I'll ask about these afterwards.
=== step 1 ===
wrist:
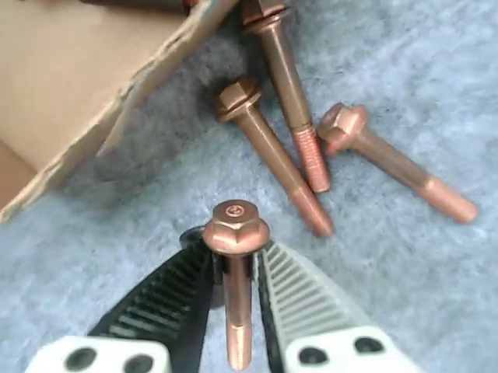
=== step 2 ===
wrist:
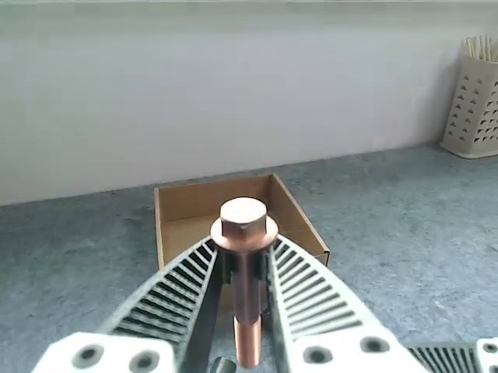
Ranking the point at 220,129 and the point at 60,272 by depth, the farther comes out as the point at 220,129.
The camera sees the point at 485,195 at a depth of 50.3 centimetres.
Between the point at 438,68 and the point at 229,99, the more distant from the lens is the point at 438,68.
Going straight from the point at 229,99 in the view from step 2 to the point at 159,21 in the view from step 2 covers 13.0 centimetres.
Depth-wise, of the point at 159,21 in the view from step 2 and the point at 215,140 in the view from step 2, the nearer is the point at 159,21 in the view from step 2.
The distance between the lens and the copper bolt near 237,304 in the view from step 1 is 12.1 centimetres.
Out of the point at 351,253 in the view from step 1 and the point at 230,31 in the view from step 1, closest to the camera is the point at 230,31 in the view from step 1.
